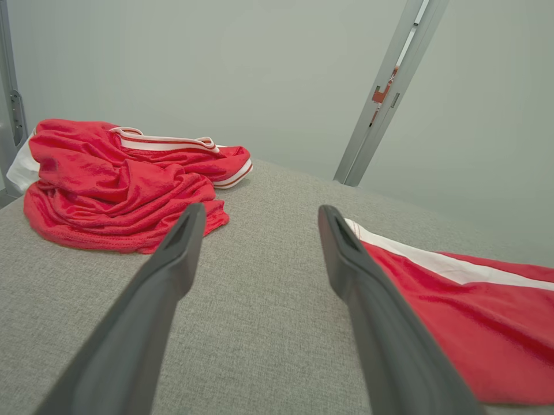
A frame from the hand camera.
If I'm looking through this camera, how far away is pixel (x=420, y=251)?
A: 0.159 m B: 0.314 m
Answer: B
Is distance camera to pixel (x=173, y=26) smaller than 0.39 m?
A: Yes B: No
Answer: B
Find out if pixel (x=251, y=91) is farther than 1 m from the camera
A: No B: Yes
Answer: A
distance camera pixel (x=174, y=207)
A: 0.262 m B: 0.184 m C: 0.129 m D: 0.091 m
Answer: A
